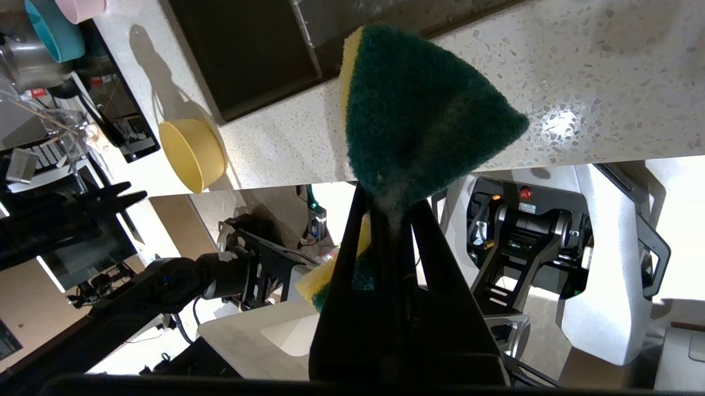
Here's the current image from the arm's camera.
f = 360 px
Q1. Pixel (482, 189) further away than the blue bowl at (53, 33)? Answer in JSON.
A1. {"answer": true}

